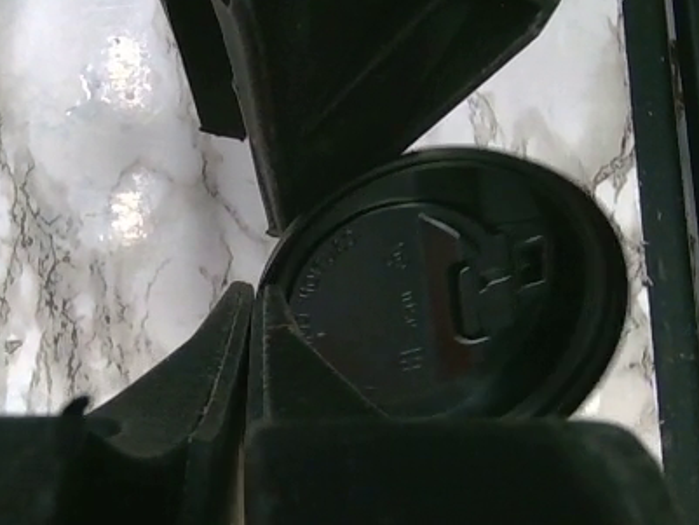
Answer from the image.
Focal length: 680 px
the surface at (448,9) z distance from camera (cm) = 13.0
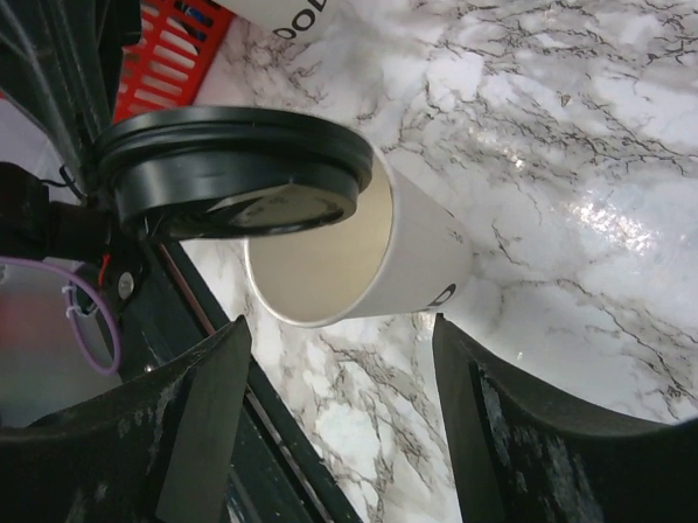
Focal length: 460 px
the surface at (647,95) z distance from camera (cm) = 22.7
